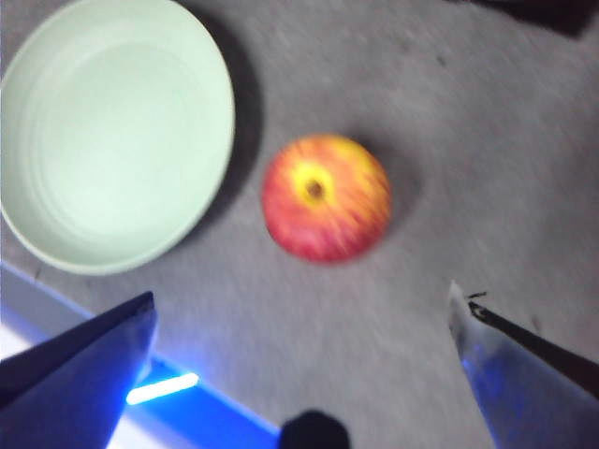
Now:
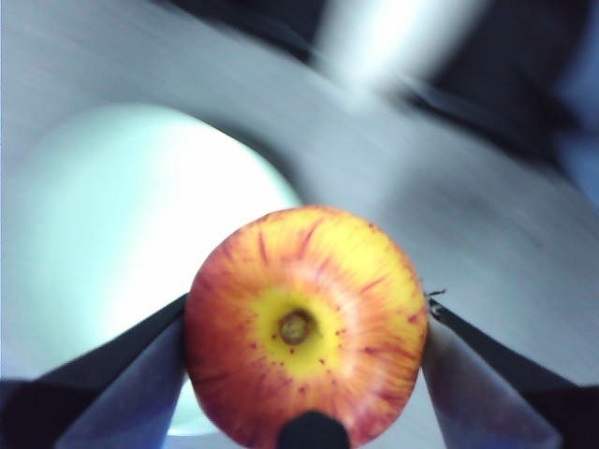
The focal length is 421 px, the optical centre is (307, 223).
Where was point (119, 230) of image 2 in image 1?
[78, 108]
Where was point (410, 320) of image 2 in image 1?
moved
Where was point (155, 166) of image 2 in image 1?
[107, 47]
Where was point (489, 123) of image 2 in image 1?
out of view
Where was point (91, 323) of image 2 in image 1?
[56, 190]
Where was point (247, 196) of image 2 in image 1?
[185, 59]
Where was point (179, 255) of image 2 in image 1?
[130, 123]
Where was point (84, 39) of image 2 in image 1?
out of view
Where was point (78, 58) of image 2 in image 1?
out of view
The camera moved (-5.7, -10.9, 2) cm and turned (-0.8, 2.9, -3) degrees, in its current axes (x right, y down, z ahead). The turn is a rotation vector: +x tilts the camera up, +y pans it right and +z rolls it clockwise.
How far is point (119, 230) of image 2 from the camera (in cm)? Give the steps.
Same point in image 1: (78, 108)
Lens distortion: small
Corrected for the turn = (78, 108) rotated by (0.8, -2.9, 3) degrees = (55, 85)
Parallax in y = 85 - 230 = -145 px
Pixels from centre = 85 - 223 = -138 px
Depth = (focal length * move down - pixels from centre * move ahead) / parallax = (421 * (-10.9) - (-138) * 2) / (-145) = (-4588.9 - (-276)) / (-145) = -4312.9 / (-145) = 29.7 cm
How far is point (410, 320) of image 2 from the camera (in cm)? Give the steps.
Same point in image 1: it moved, so can't triangulate
Depth ~ 11.6 cm
